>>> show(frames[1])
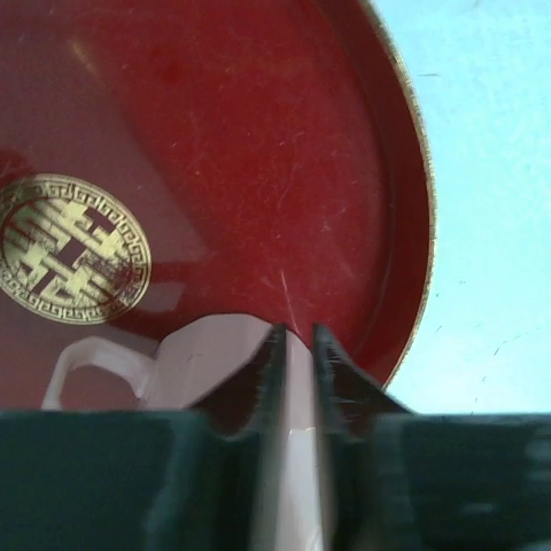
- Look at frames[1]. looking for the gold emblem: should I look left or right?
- Left
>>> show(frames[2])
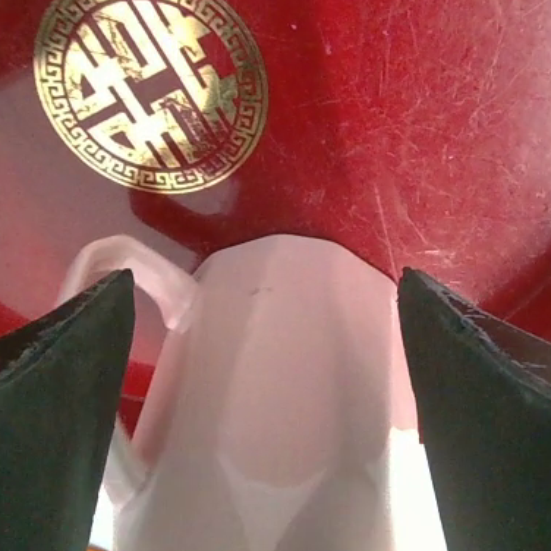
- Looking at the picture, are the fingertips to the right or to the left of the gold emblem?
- Right
